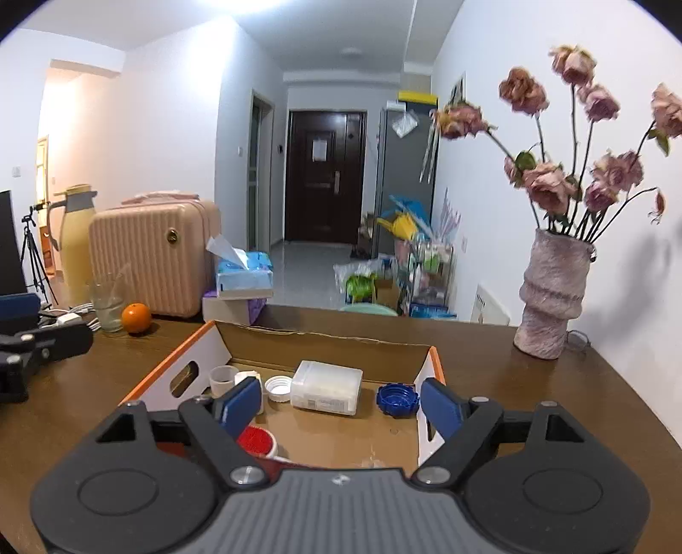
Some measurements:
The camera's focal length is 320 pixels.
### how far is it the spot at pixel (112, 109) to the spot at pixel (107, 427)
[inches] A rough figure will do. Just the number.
151

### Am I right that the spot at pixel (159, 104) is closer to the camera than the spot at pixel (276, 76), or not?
Yes.

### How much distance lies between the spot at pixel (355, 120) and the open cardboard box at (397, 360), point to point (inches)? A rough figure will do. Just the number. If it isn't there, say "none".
183

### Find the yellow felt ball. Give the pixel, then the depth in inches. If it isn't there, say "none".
none

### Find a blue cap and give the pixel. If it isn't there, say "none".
(397, 399)

